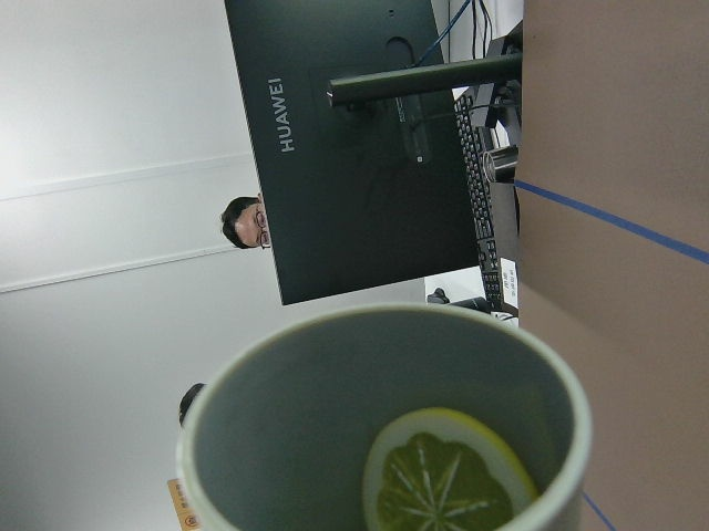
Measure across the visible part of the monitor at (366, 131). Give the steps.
Physical span: about 31.2 cm
Endpoints: (254, 153), (452, 115)
Span in pixels = sqrt((452 - 254)^2 + (153 - 115)^2) = 202 px
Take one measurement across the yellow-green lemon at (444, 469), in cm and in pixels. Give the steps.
Physical span: about 4.7 cm
Endpoints: (363, 469), (526, 469)
Span in pixels = 526 - 363 = 163 px
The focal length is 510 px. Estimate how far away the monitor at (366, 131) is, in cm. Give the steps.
Distance = focal length * physical span / span in pixels = 510 * 31.2 / 202 = 78.8 cm
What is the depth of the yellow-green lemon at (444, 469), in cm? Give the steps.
Distance = focal length * physical span / span in pixels = 510 * 4.7 / 163 = 14.7 cm
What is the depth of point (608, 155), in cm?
52.8
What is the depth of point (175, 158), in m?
2.38
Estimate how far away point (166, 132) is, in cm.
234.2
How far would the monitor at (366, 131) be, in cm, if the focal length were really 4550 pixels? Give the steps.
Distance = focal length * physical span / span in pixels = 4550 * 31.2 / 202 = 702.8 cm
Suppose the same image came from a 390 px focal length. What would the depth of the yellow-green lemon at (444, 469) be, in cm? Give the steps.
Distance = focal length * physical span / span in pixels = 390 * 4.7 / 163 = 11.2 cm
